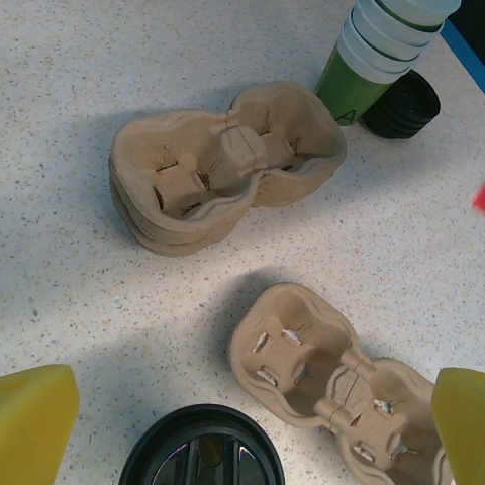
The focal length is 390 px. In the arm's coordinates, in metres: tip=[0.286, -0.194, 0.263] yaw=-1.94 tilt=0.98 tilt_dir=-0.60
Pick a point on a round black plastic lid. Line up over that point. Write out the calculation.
Round black plastic lid: pixel (204, 444)
Spot straight below the gripper: (172, 415)
Gap right in the image: about 0.016 m
Gap up in the image: about -0.013 m
Image right, in the arm's axes = (cos(yaw), sin(yaw)) = (cos(-1.94), sin(-1.94)) = (-0.361, -0.933)
Image up, in the arm's axes = (-sin(yaw), cos(yaw)) = (0.933, -0.361)
Move = gap right * image right + gap up * image up = 0.016 * (-0.361, -0.933) + (-0.013) * (0.933, -0.361) = (-0.018, -0.010) m
Target = tip + move = (0.286, -0.194) + (-0.018, -0.010) = (0.268, -0.204) m
Distance to move = sqrt((-0.018)^2 + (-0.010)^2) = 0.021 m
Lined up before the move (within 0.02 m)? 0.021 >= 0.02, so no
